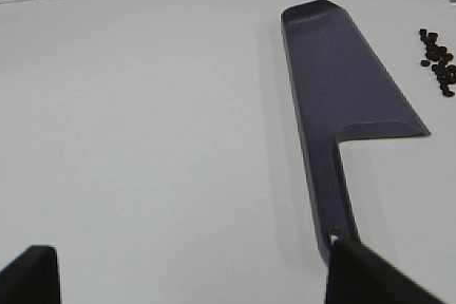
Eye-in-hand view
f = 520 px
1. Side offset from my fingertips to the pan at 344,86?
16.3 centimetres right.
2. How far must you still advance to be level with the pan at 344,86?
Roughly 41.3 centimetres.
